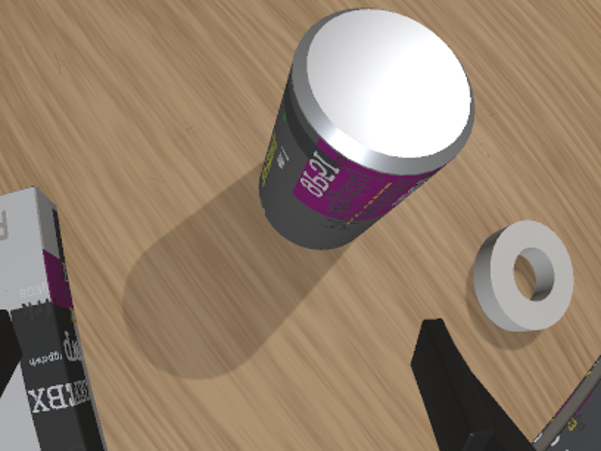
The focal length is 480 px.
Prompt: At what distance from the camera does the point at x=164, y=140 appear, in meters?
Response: 0.260 m.

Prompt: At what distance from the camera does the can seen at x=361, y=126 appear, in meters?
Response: 0.144 m.

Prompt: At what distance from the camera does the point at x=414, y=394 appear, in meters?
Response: 0.249 m.

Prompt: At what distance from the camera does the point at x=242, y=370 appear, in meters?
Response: 0.236 m.

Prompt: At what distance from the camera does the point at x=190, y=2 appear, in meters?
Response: 0.287 m.

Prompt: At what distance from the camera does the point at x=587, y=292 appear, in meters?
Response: 0.286 m.

